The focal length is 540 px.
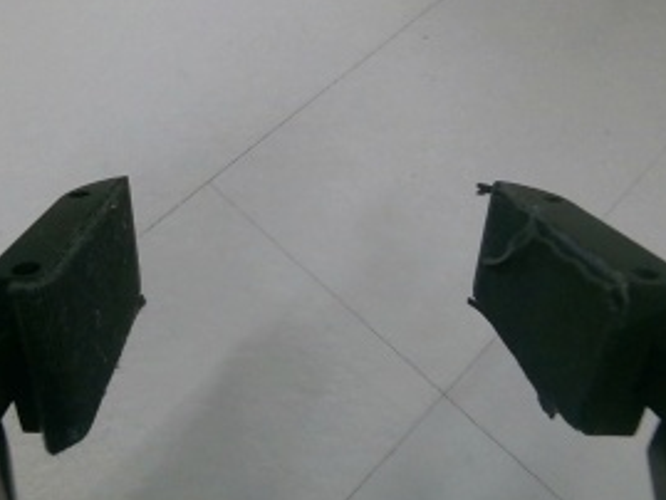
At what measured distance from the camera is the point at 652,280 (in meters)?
0.075

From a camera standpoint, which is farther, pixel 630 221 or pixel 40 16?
pixel 40 16

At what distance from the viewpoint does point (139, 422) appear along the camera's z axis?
127mm

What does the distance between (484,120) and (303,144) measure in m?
0.057

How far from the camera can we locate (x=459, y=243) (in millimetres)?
154

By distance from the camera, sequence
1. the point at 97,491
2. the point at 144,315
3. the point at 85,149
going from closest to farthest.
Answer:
the point at 97,491, the point at 144,315, the point at 85,149

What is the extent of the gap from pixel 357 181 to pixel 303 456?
0.080 meters

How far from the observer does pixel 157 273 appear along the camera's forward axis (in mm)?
147

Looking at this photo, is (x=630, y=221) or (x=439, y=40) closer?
(x=630, y=221)

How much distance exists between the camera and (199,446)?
0.125 metres

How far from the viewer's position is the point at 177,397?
13.1 centimetres

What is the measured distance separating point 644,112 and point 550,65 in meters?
0.032

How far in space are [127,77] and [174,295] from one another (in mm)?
87

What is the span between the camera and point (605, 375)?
0.079m

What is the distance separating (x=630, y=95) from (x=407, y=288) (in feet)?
0.329

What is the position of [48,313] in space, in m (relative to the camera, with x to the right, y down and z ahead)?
(-0.039, 0.009, 0.069)

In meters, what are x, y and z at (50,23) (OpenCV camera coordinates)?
(-0.107, -0.086, 0.194)

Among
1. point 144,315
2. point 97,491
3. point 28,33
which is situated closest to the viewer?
point 97,491

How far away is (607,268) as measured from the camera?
0.077 m

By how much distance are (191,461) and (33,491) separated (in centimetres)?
3.9

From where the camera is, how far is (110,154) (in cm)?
16.6

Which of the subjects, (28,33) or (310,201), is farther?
(28,33)

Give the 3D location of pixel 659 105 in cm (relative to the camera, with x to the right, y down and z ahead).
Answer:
(10.1, -4.5, 18.0)
